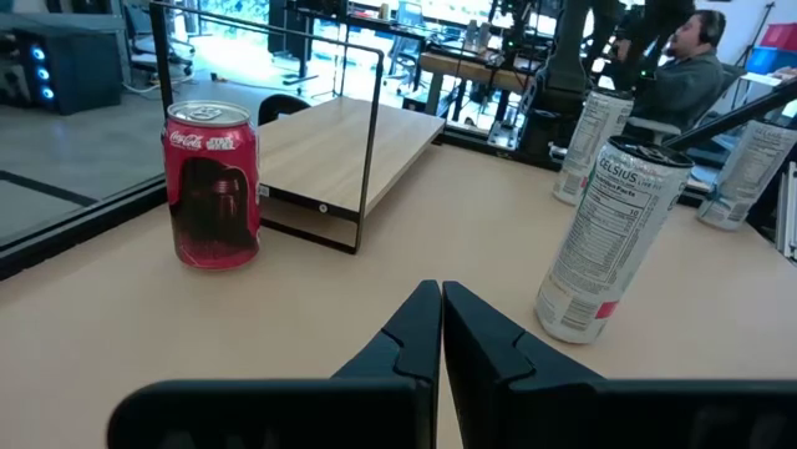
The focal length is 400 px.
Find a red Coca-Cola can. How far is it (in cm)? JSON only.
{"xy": [208, 136], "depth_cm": 26.5}
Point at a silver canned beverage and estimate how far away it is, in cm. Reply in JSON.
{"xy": [640, 173], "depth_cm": 25.6}
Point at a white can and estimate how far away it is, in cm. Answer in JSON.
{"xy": [767, 141], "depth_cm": 53.6}
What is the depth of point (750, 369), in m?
0.337
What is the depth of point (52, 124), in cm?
225.5
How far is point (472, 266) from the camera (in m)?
0.402
